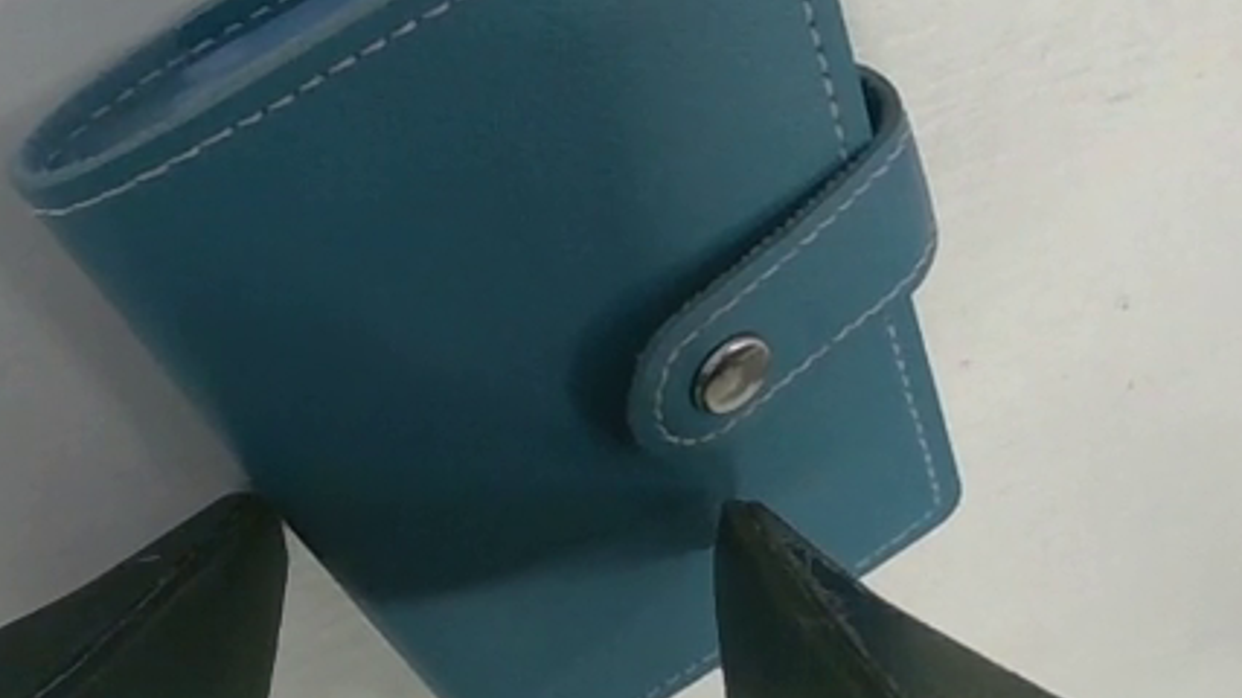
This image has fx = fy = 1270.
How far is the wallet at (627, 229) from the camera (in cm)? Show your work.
Actual span: about 7.6 cm
Endpoints: (249, 472), (871, 73)
Span in the image = sqrt((871 - 249)^2 + (472 - 73)^2) = 739 px
Depth = focal length * actual span / span in the image = 1270 * 7.6 / 739 = 13.1 cm
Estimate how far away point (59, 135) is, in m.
0.113
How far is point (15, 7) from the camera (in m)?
0.112
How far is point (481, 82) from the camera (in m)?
0.113
